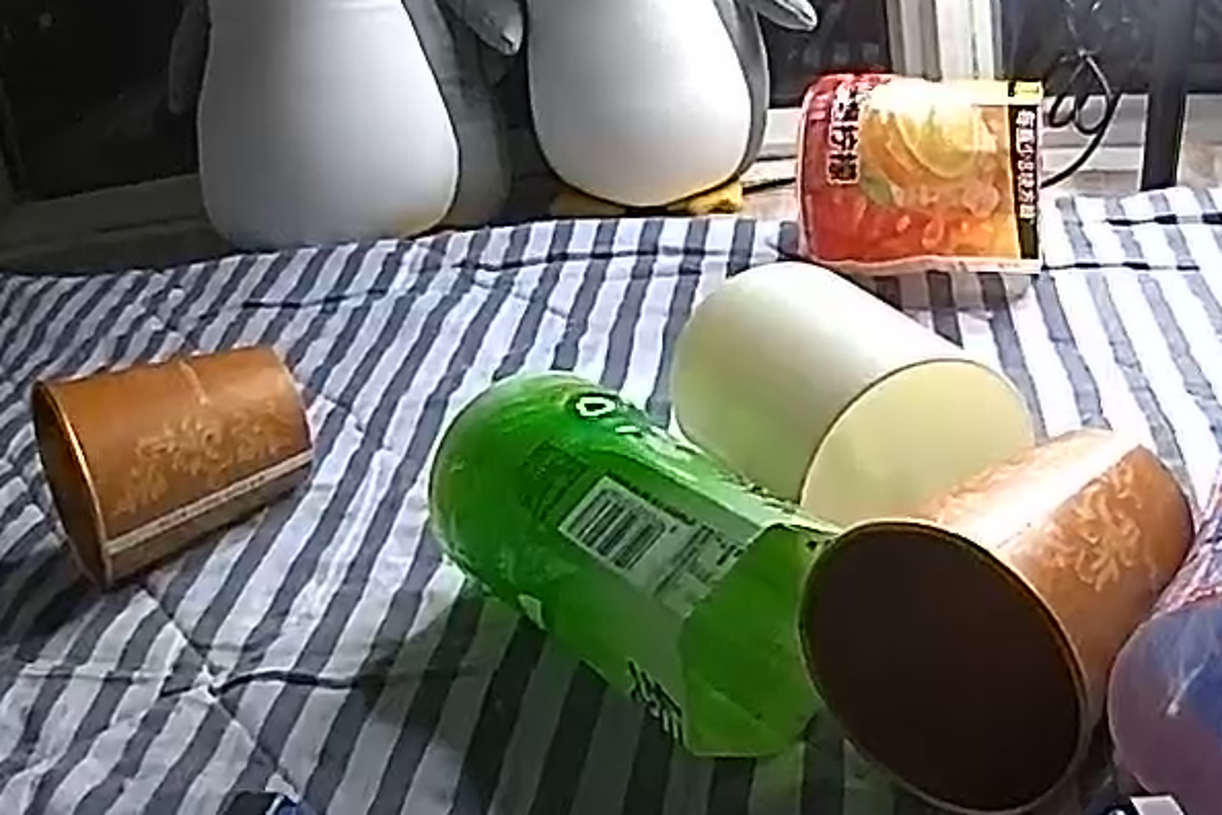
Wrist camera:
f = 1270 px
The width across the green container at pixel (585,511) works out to 2.3 in.
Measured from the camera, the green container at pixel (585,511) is 12.2 in away.
